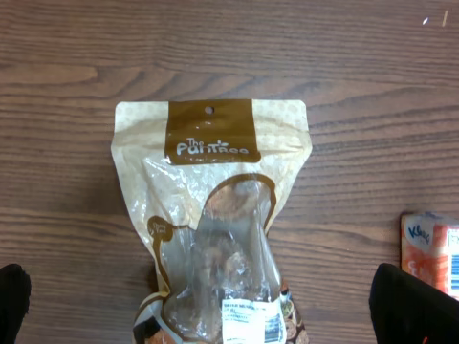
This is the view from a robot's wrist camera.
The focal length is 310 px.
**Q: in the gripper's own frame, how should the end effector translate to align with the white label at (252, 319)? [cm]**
4.5 right / 12.7 down

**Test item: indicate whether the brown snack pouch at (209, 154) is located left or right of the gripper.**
right

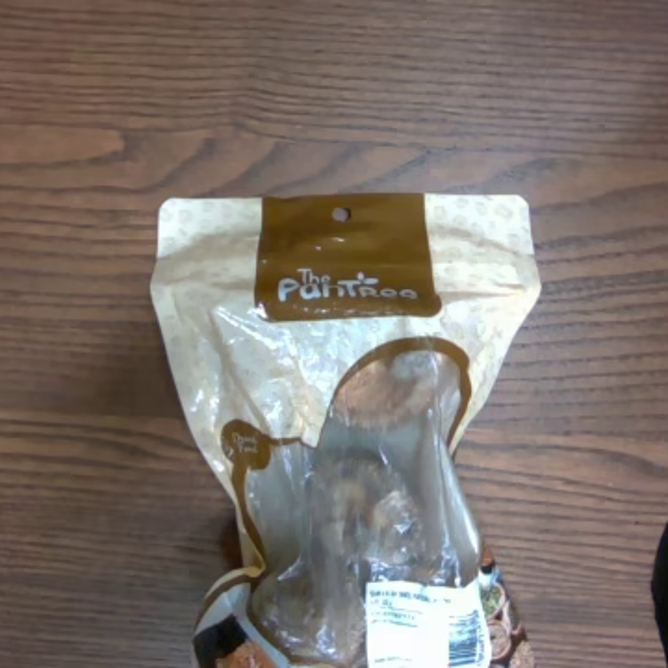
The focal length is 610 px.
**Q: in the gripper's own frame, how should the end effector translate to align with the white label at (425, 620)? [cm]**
4.5 right / 12.7 down

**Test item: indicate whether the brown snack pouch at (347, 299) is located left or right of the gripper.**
right

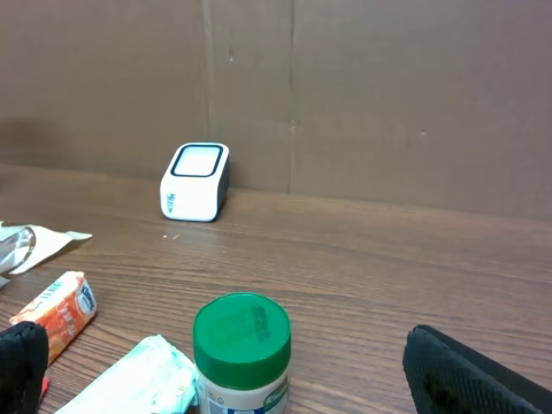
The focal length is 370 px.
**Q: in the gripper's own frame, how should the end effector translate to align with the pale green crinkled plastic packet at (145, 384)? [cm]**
6.0 left / 15.8 down

